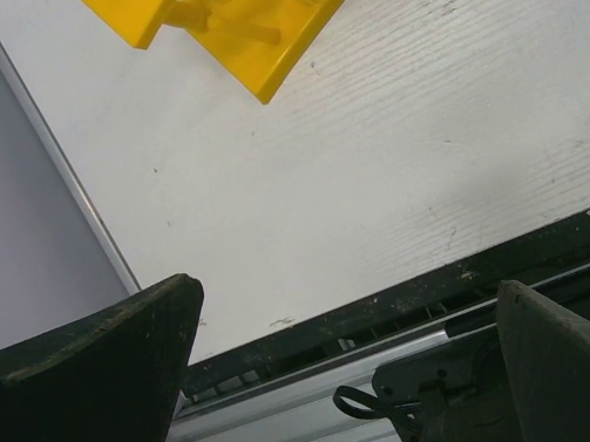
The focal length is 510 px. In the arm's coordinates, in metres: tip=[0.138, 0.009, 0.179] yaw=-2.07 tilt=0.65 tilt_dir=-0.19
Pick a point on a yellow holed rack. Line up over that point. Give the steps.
Yellow holed rack: pixel (260, 1)
Where the gripper would land: (422, 183)
Error right in the picture ≈ -0.096 m
Error up in the picture ≈ 0.106 m
Picture right, in the arm's axes = (cos(yaw), sin(yaw)) = (cos(-2.07), sin(-2.07)) = (-0.479, -0.878)
Picture up, in the arm's axes = (-sin(yaw), cos(yaw)) = (0.878, -0.479)
Move = error right · picture right + error up · picture up = -0.096 · (-0.479, -0.878) + 0.106 · (0.878, -0.479) = (0.139, 0.034) m
Goal = tip + move = (0.138, 0.009) + (0.139, 0.034) = (0.277, 0.043) m
Distance to move = √(0.139² + 0.034²) = 0.143 m
Lined up before moving (within 0.02 m)? 0.143 ≥ 0.02, so no
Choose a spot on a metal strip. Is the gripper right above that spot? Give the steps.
Metal strip: pixel (22, 96)
Where the gripper would land: (422, 183)
Error right in the picture ≈ -0.315 m
Error up in the picture ≈ 0.050 m
Picture right, in the arm's axes = (cos(yaw), sin(yaw)) = (cos(-2.07), sin(-2.07)) = (-0.479, -0.878)
Picture up, in the arm's axes = (-sin(yaw), cos(yaw)) = (0.878, -0.479)
Move = error right · picture right + error up · picture up = -0.315 · (-0.479, -0.878) + 0.050 · (0.878, -0.479) = (0.195, 0.253) m
Goal = tip + move = (0.138, 0.009) + (0.195, 0.253) = (0.333, 0.262) m
Distance to move = √(0.195² + 0.253²) = 0.319 m
Lined up (within 0.02 m)? 0.319 ≥ 0.02, so no
